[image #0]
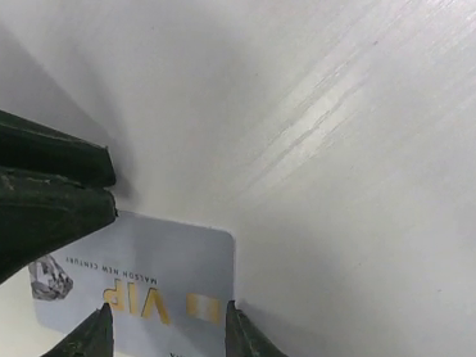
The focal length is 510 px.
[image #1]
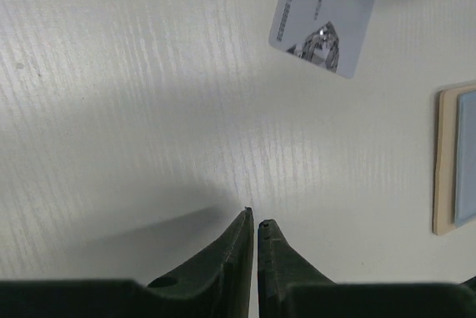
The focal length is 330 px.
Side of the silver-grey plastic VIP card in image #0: left.
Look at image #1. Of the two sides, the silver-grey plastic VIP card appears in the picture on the right.
